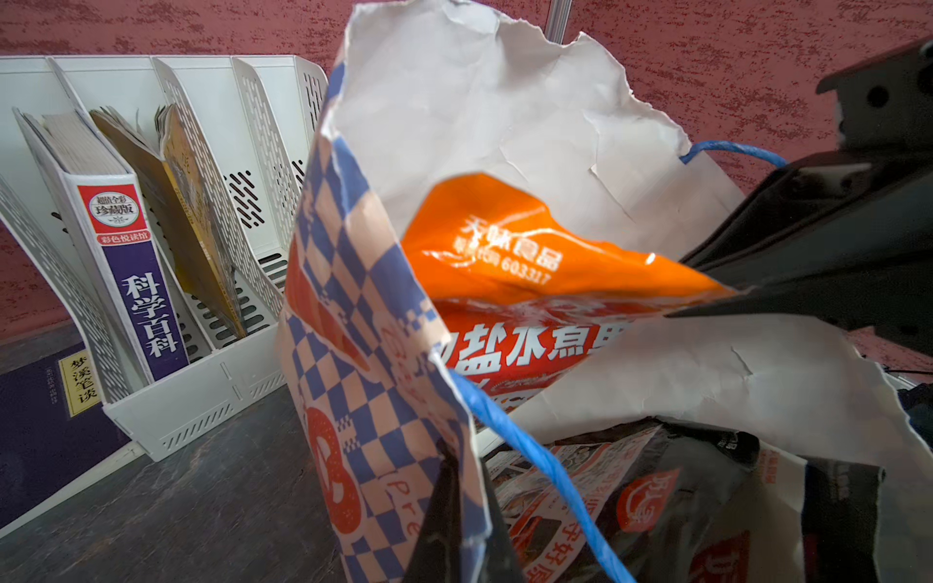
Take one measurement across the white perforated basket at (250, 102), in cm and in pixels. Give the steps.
Actual span ≈ 38.9 cm
Edge pixels: (163, 57), (163, 457)
Span in pixels = 457 − 57 = 400 px
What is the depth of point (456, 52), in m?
0.136
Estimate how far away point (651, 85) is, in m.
0.665
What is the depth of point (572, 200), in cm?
19.6
